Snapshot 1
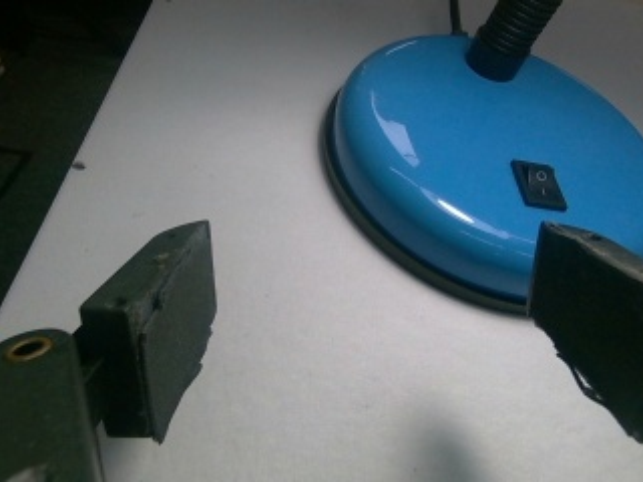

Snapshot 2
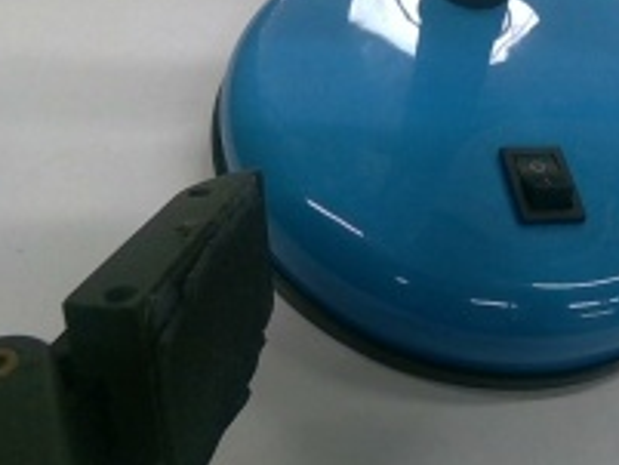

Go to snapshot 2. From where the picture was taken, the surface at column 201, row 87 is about 0.19 m away.
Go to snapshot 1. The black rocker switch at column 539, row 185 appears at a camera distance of 0.15 m.
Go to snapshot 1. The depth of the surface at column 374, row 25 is 0.25 m.
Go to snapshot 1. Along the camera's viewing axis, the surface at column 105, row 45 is 1.30 m out.
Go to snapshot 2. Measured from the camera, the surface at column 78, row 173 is 0.17 m away.
